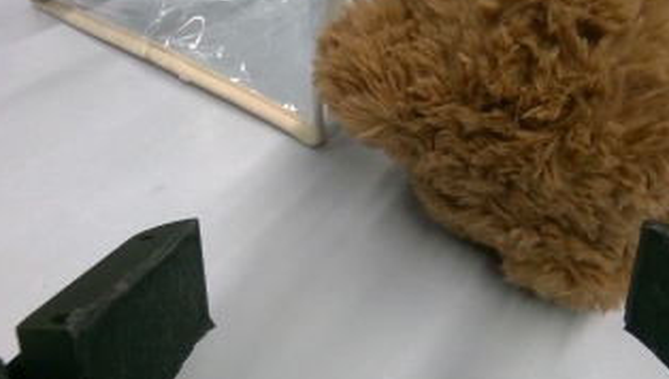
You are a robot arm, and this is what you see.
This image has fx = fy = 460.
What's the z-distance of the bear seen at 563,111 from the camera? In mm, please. 116 mm
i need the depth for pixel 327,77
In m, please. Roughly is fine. 0.16 m
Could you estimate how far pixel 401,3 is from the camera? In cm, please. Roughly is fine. 15 cm
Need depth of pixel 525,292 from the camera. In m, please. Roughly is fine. 0.18 m
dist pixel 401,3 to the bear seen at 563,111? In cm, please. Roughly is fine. 6 cm
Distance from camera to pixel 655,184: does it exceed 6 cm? yes
